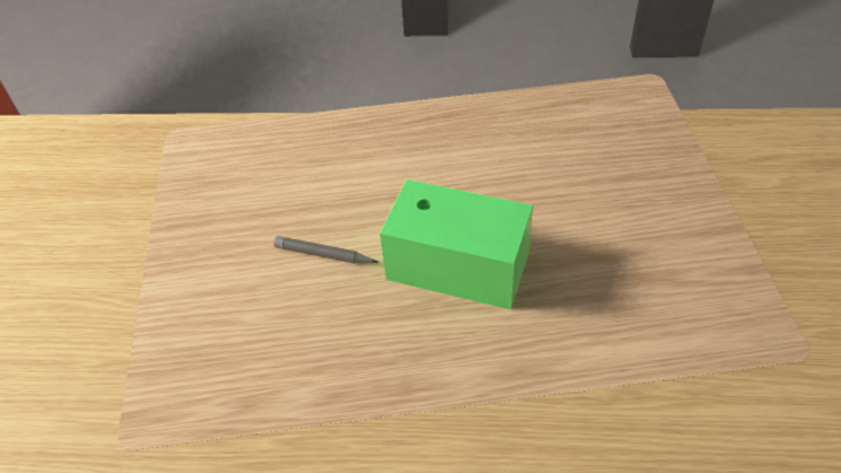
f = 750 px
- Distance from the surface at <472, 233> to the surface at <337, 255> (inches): 6
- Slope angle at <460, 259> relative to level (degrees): 90
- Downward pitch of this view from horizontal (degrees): 49
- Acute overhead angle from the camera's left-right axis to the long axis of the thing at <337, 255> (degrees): 16
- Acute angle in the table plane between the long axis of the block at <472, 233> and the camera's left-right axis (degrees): 19
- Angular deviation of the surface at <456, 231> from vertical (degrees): 90
